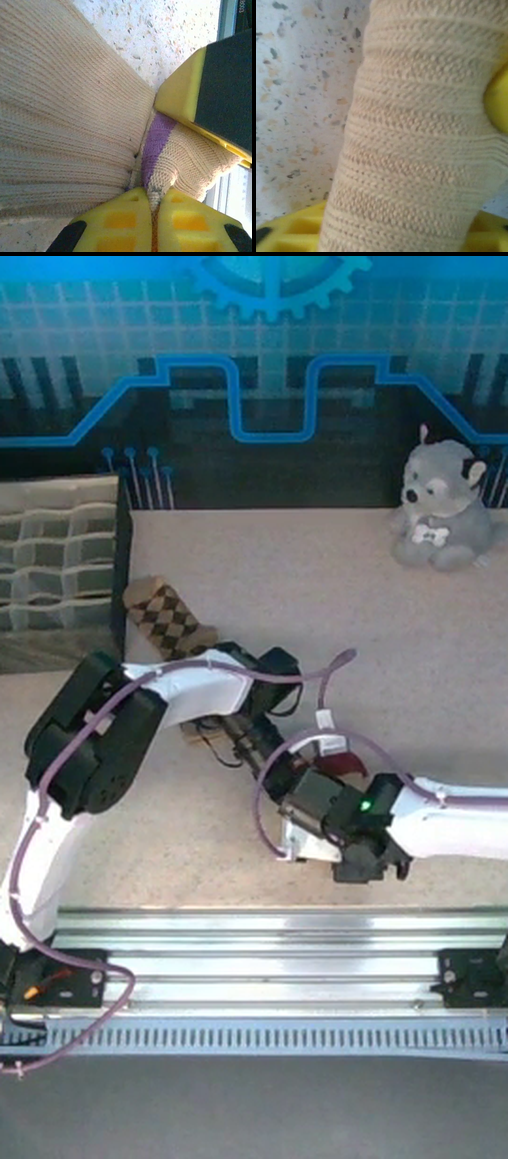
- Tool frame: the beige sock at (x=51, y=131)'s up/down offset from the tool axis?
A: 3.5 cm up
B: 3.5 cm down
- A
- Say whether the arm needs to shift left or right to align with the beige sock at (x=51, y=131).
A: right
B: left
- B
